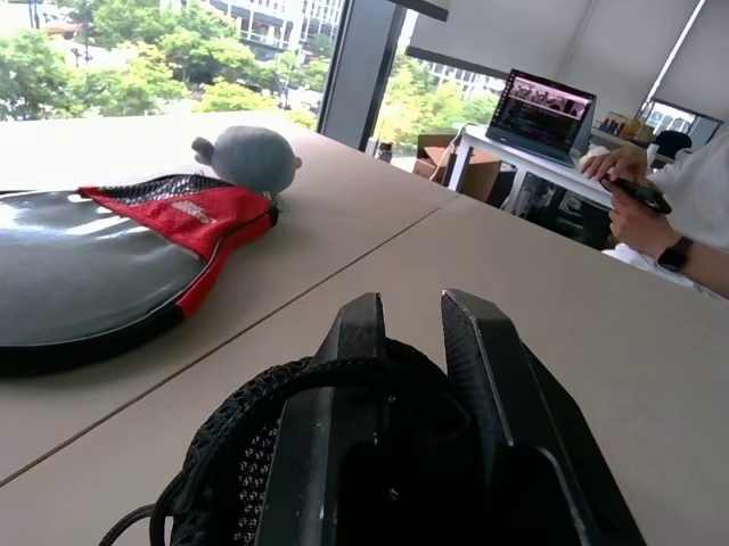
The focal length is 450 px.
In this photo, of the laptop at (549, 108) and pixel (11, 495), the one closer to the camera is pixel (11, 495).
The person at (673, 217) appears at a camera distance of 839 mm.
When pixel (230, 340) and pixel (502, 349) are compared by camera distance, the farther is pixel (230, 340).
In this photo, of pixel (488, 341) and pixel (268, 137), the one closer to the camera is pixel (488, 341).
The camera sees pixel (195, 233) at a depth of 336 mm.
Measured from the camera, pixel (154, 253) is 306 mm away.
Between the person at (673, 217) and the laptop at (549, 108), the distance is 765 mm.
